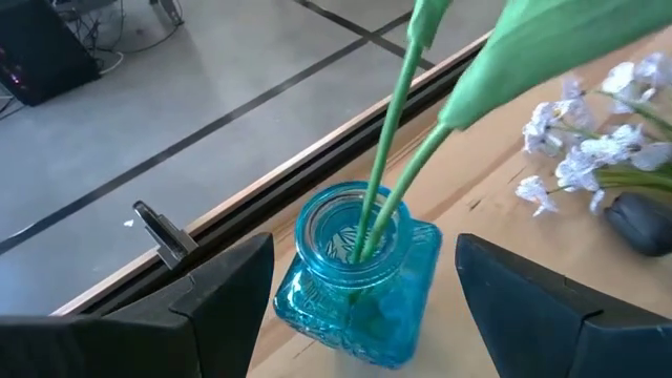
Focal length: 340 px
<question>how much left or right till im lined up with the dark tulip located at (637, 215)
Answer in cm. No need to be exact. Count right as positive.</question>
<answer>19</answer>
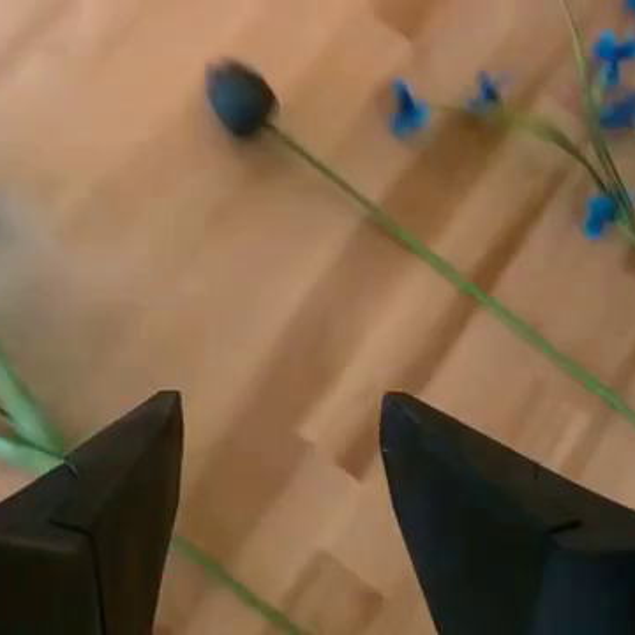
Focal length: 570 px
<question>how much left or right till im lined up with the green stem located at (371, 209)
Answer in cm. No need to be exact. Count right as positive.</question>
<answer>7</answer>
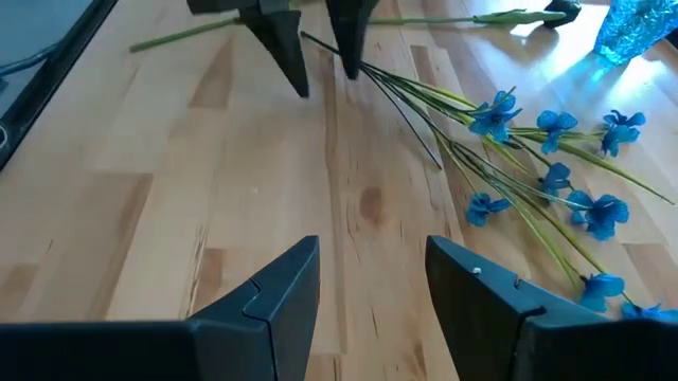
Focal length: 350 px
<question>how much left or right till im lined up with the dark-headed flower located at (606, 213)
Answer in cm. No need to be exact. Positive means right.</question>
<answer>18</answer>
